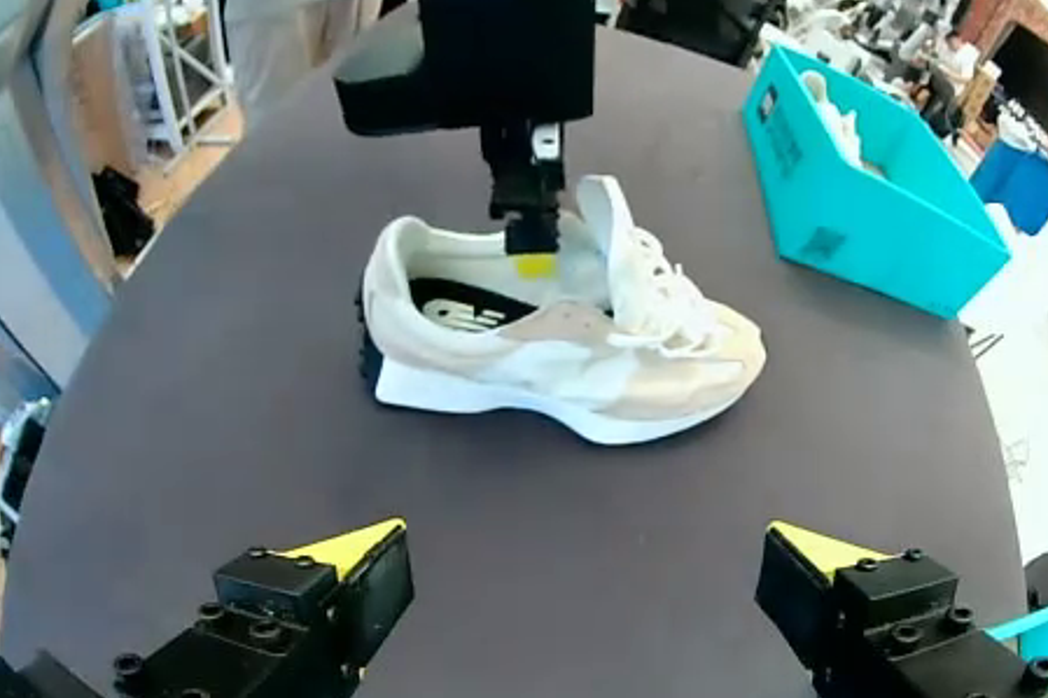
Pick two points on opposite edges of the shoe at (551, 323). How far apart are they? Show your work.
True span ~ 24.0 cm
Edge pixels: (361, 364), (699, 292)
Span in the image = sqrt((699 - 361)**2 + (364 - 292)**2) = 346 px
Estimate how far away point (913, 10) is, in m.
2.902
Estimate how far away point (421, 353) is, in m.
0.279
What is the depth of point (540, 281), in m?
0.326
